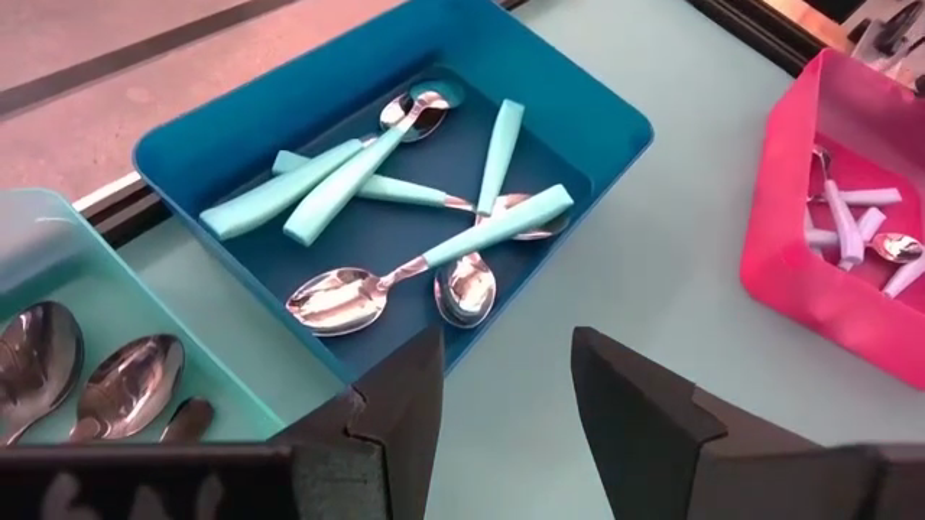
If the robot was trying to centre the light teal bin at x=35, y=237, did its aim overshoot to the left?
no

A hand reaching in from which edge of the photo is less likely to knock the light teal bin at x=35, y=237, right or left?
right

